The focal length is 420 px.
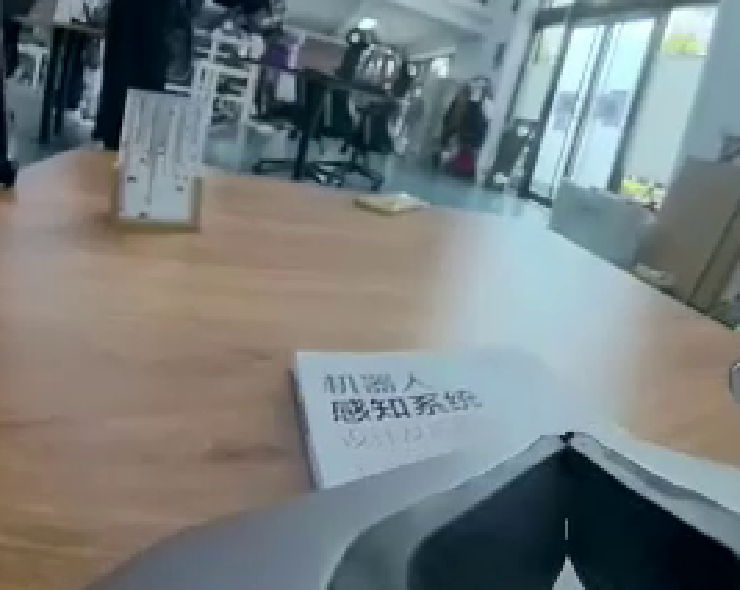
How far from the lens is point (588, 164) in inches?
144.08

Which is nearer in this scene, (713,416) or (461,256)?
(713,416)

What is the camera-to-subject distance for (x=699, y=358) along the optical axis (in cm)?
38.3

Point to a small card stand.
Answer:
[156,164]

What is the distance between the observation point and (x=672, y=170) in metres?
2.696

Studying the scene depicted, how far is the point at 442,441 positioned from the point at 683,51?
400.8 cm

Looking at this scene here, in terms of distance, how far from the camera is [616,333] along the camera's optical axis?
0.426 meters

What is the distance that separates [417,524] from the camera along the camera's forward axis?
7.3 centimetres

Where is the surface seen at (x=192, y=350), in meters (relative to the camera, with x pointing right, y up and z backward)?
(-0.119, -0.037, -0.301)

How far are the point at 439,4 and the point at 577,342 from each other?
6239 millimetres

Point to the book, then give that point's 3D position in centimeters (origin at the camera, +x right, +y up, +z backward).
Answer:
(408, 414), at (2.0, -7.1, -25.6)

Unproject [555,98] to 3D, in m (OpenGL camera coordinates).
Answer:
(1.977, 2.260, -4.119)

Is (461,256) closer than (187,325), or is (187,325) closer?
(187,325)

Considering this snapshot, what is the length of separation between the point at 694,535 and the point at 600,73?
4698mm

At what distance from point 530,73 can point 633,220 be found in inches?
123.67

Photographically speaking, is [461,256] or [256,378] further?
[461,256]

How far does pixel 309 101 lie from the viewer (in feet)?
5.845

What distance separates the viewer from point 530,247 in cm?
73.9

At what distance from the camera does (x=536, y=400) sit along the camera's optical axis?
0.280m
